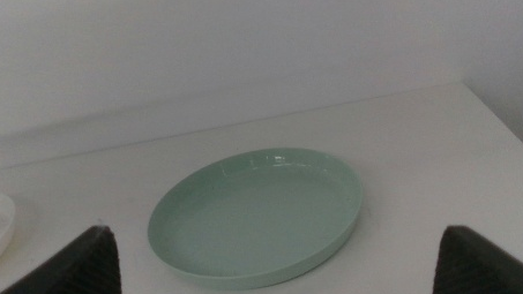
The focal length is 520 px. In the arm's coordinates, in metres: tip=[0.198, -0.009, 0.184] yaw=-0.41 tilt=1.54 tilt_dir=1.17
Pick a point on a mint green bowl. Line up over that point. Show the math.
Mint green bowl: pixel (255, 216)
Spot straight below the gripper: below the image
Gap right in the image ≈ -0.037 m
Gap up in the image ≈ 0.296 m
Image right, in the arm's axes = (cos(yaw), sin(yaw)) = (cos(-0.41), sin(-0.41)) = (0.917, -0.399)
Image up, in the arm's axes = (-sin(yaw), cos(yaw)) = (0.399, 0.917)
Move = gap right · image right + gap up · image up = -0.037 · (0.917, -0.399) + 0.296 · (0.399, 0.917) = (0.084, 0.286) m
Target = tip + move = (0.198, -0.009) + (0.084, 0.286) = (0.282, 0.277) m
Distance to move = √(0.084² + 0.286²) = 0.298 m
Already lined up (within 0.02 m)? 0.298 ≥ 0.02, so no
